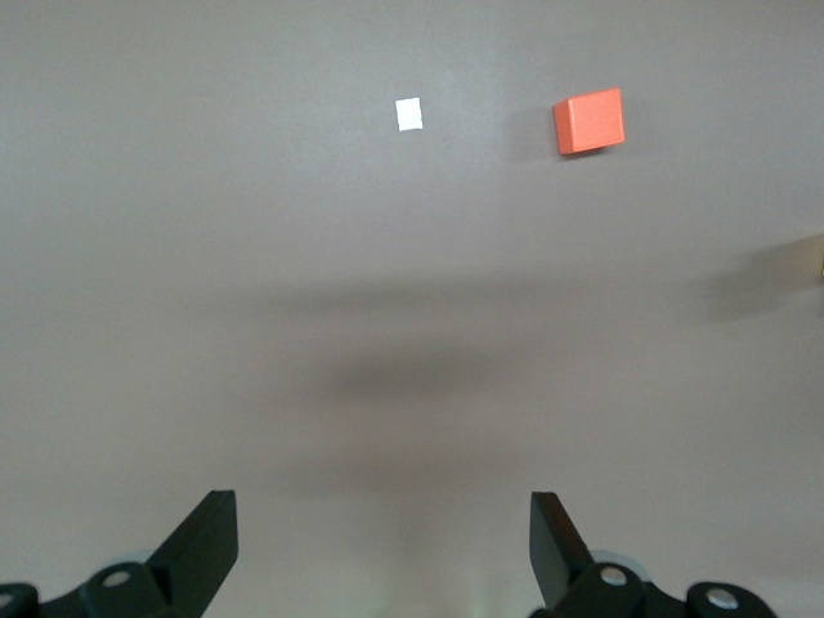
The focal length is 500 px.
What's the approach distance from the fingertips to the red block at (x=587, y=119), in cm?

31.9

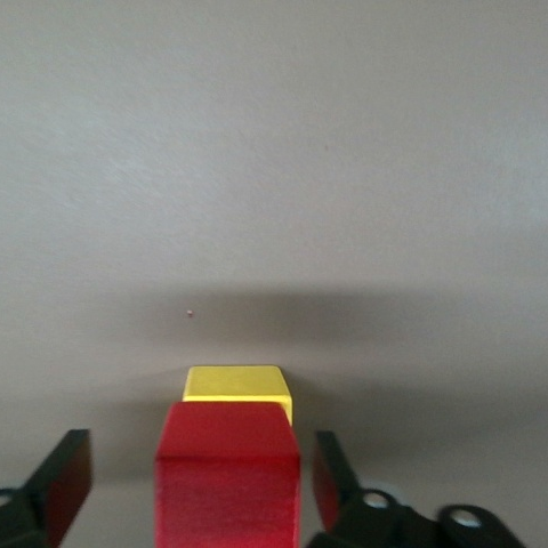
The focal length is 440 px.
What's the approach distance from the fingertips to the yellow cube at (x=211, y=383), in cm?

4.8

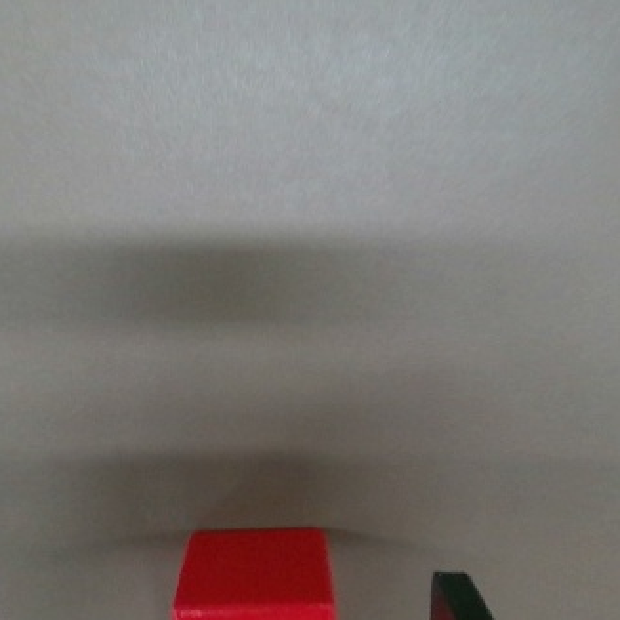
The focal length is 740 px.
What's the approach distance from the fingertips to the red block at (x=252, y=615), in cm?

5.1

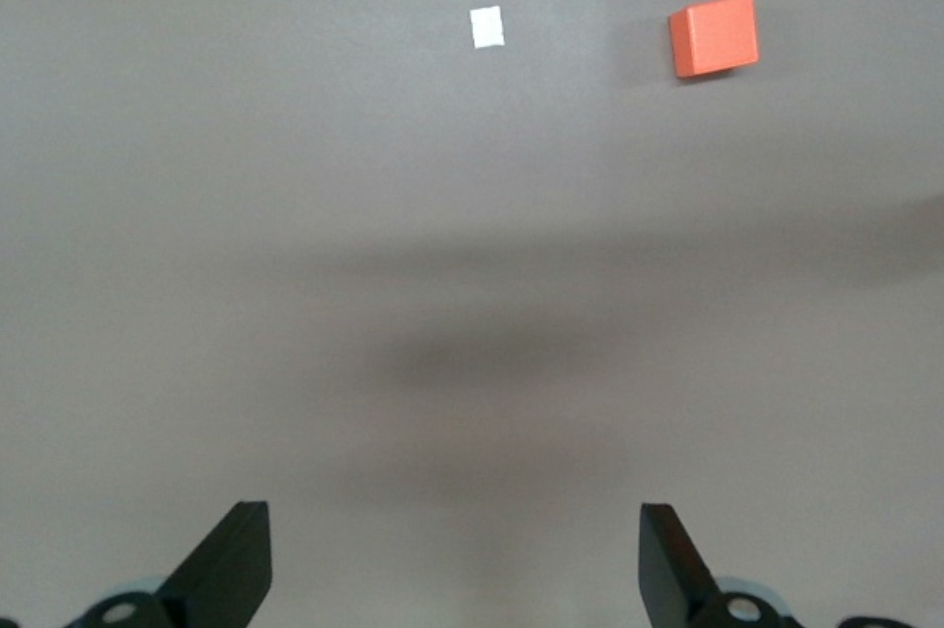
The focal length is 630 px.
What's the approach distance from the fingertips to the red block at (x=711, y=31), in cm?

31.9

